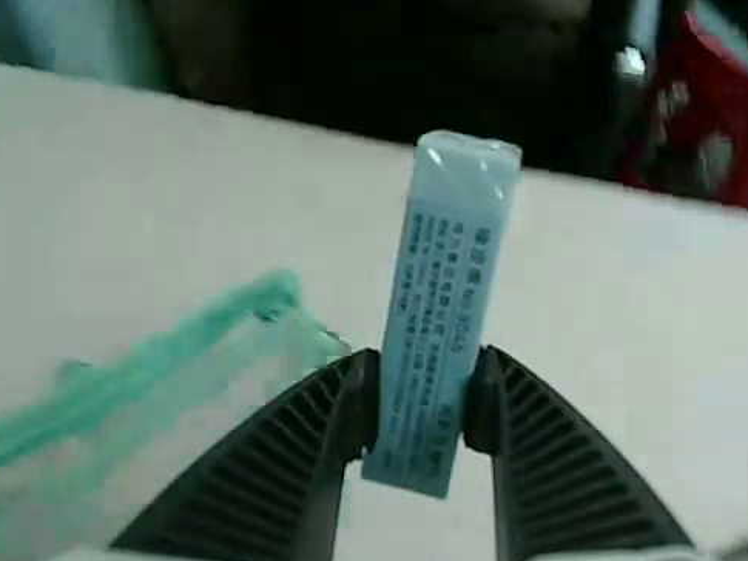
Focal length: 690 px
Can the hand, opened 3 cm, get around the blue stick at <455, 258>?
yes
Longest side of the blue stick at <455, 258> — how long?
approx. 7.0 cm
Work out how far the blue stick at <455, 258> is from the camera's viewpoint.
approx. 12.8 cm
